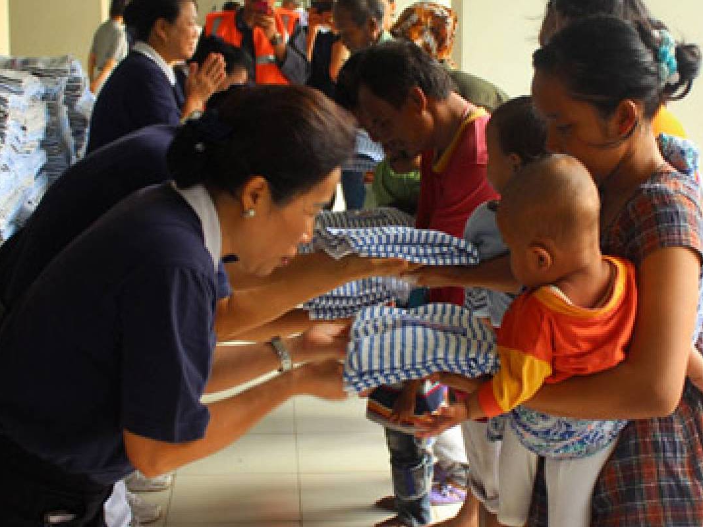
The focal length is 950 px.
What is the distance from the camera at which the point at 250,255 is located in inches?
63.5

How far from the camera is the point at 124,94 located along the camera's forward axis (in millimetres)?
3614

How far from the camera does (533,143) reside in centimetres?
209

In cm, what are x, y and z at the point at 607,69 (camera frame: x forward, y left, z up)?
(160, -43, 33)

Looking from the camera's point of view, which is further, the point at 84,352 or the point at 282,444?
the point at 282,444

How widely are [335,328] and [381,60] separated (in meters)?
0.80

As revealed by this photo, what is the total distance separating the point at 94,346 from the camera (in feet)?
4.63

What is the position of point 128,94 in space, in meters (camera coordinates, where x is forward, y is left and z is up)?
(3.61, 0.85, 0.64)

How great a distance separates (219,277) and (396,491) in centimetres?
140

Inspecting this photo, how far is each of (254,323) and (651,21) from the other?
1.07m

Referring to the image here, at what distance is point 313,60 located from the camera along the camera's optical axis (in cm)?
506

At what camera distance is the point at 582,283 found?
1569mm

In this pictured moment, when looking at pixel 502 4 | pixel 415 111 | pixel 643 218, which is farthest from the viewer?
pixel 502 4

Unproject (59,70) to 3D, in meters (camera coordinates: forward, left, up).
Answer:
(4.07, 1.25, 0.82)

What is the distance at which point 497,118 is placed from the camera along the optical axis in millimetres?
2129

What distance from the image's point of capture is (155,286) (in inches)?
53.2

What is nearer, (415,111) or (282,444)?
(415,111)

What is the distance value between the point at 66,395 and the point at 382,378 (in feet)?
1.78

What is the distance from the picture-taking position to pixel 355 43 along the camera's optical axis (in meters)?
4.05

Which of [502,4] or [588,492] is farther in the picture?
[502,4]

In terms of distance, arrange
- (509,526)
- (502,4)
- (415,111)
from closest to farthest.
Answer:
(509,526), (415,111), (502,4)

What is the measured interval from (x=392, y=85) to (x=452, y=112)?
0.17m

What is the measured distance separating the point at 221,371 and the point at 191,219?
0.61 metres
